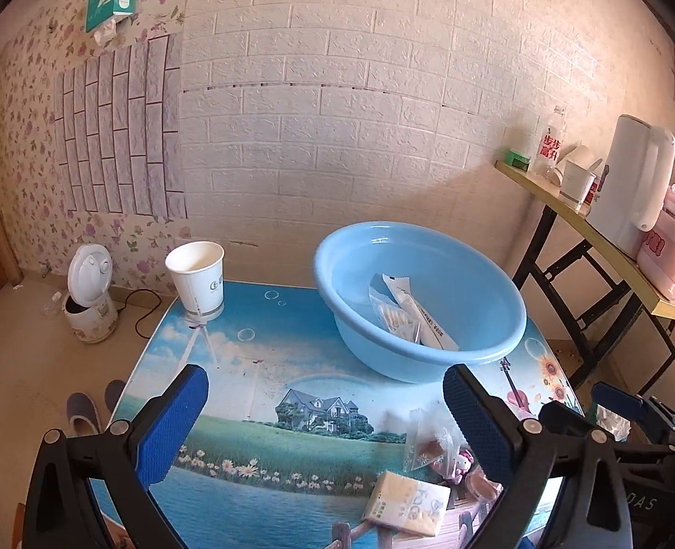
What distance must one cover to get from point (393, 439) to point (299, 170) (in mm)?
659

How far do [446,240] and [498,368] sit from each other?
200 mm

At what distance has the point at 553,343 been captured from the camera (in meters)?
1.059

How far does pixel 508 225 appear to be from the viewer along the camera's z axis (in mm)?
753

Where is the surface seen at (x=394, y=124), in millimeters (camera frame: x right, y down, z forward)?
(144, -375, 623)

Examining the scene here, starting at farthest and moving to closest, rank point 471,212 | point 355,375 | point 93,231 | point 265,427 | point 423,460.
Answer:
point 93,231 > point 471,212 > point 355,375 > point 265,427 > point 423,460

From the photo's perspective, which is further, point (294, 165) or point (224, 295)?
point (294, 165)

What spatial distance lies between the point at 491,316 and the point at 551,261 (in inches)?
20.58

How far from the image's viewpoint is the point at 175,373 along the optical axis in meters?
0.258

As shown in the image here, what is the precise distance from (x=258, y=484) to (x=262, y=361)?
139mm

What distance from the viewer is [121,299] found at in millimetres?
983

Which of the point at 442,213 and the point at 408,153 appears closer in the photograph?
the point at 408,153

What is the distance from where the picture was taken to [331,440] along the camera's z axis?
0.745 feet

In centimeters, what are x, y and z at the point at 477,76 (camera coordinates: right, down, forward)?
(36.1, -50.5, 51.8)

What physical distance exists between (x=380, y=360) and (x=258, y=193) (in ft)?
2.054

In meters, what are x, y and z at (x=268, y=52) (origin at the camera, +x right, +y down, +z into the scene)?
(-0.160, -0.545, 0.515)

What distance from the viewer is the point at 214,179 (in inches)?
28.21

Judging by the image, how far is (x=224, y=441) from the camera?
208 millimetres

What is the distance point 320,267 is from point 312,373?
0.376 feet

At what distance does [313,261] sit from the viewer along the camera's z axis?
0.294 m

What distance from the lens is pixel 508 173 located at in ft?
1.942

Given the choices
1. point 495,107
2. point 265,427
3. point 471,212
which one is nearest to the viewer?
point 265,427

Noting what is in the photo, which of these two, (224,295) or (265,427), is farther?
(224,295)
